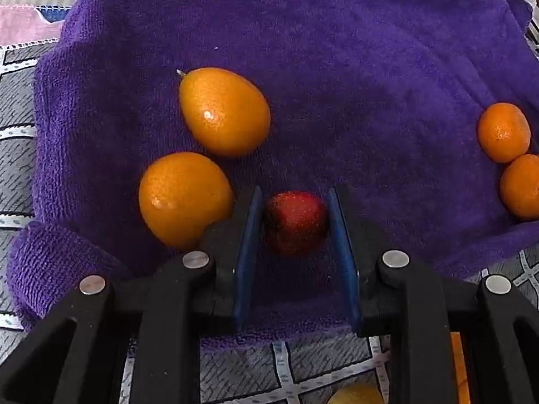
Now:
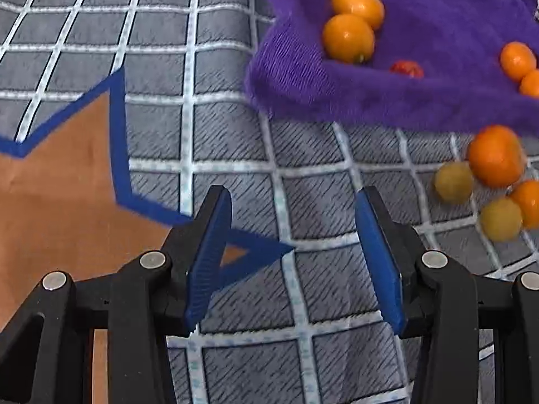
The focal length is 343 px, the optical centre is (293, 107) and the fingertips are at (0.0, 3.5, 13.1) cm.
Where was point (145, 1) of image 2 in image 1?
out of view
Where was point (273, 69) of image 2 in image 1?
[27, 304]
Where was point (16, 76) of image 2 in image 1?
out of view
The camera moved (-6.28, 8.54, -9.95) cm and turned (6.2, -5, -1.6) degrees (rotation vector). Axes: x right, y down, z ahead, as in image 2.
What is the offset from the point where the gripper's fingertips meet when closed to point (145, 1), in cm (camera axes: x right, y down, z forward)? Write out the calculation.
Same point in image 1: out of view, so can't triangulate
Depth by eye ~ 20.7 cm
Right of the camera ~ -9.9 cm
Down from the camera ~ -7.2 cm
Offset = (right, down, depth) - fingertips = (-9.9, -7.2, 20.7) - (0.0, 3.5, 13.1) = (-9.9, -10.7, 7.6) cm
Between the fingers? no
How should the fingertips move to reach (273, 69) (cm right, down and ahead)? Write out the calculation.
Same point in image 1: (27, 304)
Lens distortion: too large to triangulate
Depth by eye ~ 16.7 cm
Right of the camera = (x - centre x) * depth / focal length = (273 - 293) * 16.7 / 343 = -1.0 cm
Down from the camera = (y - centre y) * depth / focal length = (69 - 107) * 16.7 / 343 = -1.9 cm
Offset = (right, down, depth) - fingertips = (-1.0, -1.9, 16.7) - (0.0, 3.5, 13.1) = (-1.0, -5.4, 3.6) cm
Between the fingers? no
